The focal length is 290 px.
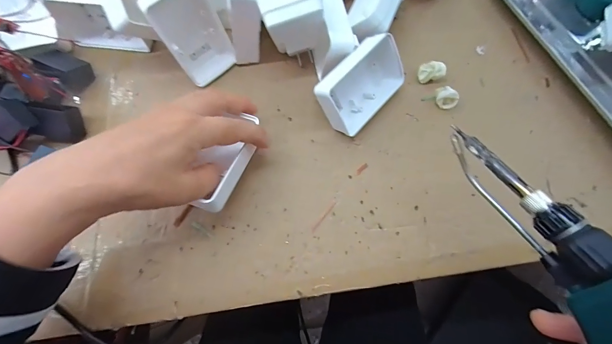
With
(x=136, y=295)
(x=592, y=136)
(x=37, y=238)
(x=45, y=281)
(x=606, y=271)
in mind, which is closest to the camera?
(x=606, y=271)

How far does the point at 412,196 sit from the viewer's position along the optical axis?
10.70 inches

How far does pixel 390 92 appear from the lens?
0.293 metres

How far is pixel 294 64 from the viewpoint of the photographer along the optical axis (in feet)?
1.070

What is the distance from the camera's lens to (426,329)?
933 mm

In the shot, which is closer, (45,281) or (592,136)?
(45,281)

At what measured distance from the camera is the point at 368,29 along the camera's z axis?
0.282 meters

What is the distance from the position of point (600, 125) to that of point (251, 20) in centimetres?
34.5

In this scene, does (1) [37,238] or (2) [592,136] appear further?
(2) [592,136]

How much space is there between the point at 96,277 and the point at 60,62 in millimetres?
242

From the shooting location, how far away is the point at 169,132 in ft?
0.615

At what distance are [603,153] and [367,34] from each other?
0.250 meters

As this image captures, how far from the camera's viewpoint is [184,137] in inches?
7.57

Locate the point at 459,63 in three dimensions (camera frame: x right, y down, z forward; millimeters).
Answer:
(168, -119, 319)

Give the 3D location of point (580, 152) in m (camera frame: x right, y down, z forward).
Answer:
(0.262, -0.018, 0.278)

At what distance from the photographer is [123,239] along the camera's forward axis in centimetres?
26.2

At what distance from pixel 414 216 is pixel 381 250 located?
4.4 cm

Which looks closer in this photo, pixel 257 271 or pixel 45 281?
pixel 45 281

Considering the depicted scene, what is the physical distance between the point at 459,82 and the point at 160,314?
360 mm

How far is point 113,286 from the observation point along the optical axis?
0.249m

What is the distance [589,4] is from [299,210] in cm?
40.7

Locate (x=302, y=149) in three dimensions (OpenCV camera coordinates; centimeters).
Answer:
(-0.4, -2.2, 28.8)

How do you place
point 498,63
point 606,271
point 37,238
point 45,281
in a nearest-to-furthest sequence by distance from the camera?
point 606,271, point 37,238, point 45,281, point 498,63
